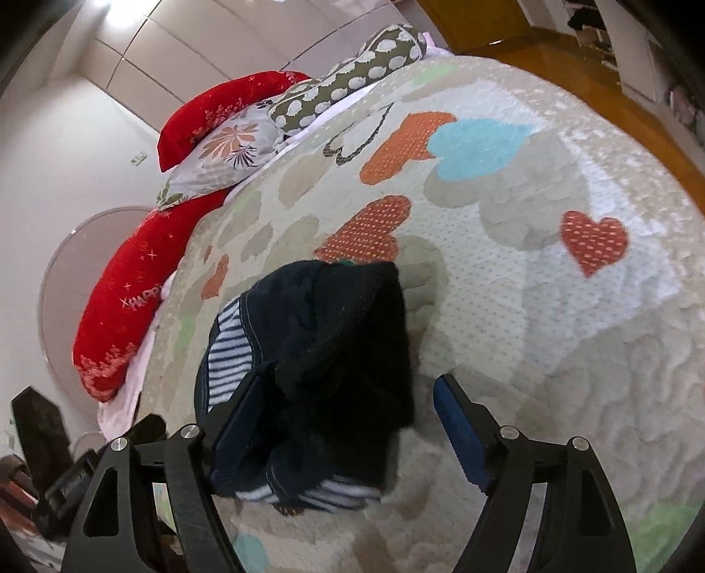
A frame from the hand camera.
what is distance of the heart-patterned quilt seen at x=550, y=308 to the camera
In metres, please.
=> 0.100 metres.
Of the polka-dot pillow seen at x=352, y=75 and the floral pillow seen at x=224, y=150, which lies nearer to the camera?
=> The polka-dot pillow.
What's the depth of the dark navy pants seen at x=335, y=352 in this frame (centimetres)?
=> 10.6 centimetres.
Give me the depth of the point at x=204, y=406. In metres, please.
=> 0.143 metres.
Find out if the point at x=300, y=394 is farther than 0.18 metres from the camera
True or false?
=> False.
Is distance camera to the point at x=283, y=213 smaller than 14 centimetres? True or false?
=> False.
